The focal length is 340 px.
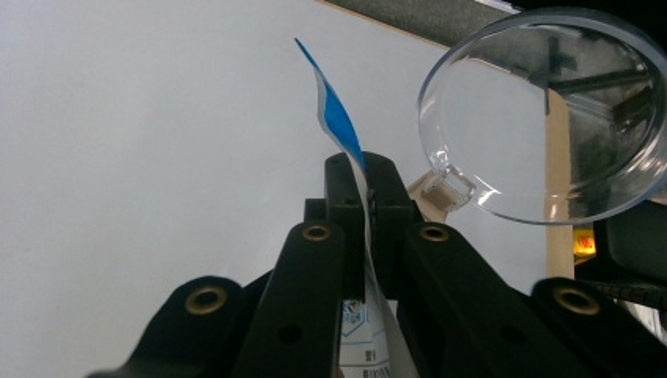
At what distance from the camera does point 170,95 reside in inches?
9.98

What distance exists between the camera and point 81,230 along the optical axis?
8.28 inches

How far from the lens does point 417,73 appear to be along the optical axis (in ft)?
1.028

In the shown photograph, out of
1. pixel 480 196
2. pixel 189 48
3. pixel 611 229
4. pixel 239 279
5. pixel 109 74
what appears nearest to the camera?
pixel 480 196

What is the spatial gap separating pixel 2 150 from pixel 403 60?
307 mm

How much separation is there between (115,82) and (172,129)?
0.183ft

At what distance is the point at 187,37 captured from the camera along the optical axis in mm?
273

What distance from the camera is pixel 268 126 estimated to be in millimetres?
262

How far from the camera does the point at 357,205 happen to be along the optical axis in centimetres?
9.1

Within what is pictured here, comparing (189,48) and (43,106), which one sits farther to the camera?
(189,48)

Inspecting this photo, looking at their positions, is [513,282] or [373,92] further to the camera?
[373,92]

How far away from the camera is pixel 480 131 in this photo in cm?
30.8

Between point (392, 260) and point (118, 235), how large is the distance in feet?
0.643

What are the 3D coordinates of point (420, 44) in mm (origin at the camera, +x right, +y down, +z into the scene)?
(84, -138, 326)

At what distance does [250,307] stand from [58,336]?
19.8 centimetres

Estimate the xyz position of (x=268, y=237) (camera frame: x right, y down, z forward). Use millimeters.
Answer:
(-45, 33, 234)

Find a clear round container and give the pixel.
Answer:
[543, 118]

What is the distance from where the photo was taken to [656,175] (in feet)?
0.335
